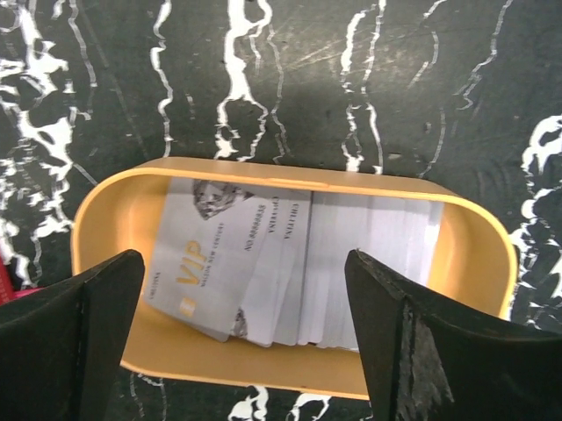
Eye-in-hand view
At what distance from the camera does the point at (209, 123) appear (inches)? It's about 7 inches away.
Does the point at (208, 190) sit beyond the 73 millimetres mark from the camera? yep
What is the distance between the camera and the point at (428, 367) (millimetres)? I'd estimate 80 millimetres.
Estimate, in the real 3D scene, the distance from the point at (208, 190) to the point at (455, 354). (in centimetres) They're about 14 centimetres apart.
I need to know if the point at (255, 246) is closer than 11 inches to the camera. yep
